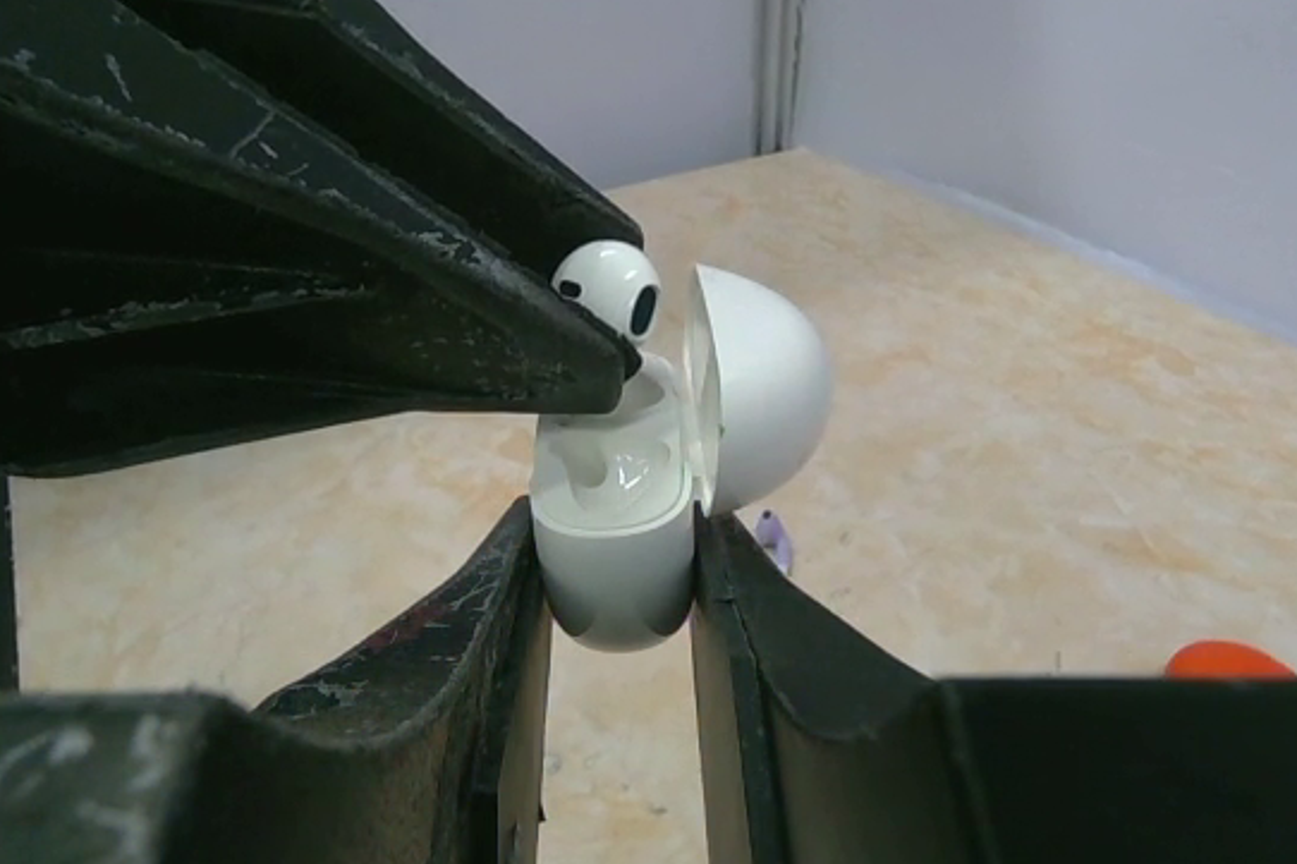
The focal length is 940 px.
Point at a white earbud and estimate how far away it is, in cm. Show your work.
Pixel: (606, 276)
Endpoints: (573, 254), (657, 310)
Size in pixels = √((657 - 573)² + (310 - 254)²) = 101 px
Physical size ≈ 1.3 cm
Distance from the camera = focal length · physical size / size in pixels = 940 · 1.3 / 101 = 12.1 cm
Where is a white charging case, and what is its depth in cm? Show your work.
Pixel: (714, 439)
Endpoints: (550, 600), (784, 297)
Size in pixels = √((784 - 550)² + (600 - 297)²) = 383 px
Physical size ≈ 4.9 cm
Distance from the camera = focal length · physical size / size in pixels = 940 · 4.9 / 383 = 12.0 cm
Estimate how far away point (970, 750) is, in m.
0.035
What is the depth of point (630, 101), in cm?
89.1
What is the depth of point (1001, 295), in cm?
65.7
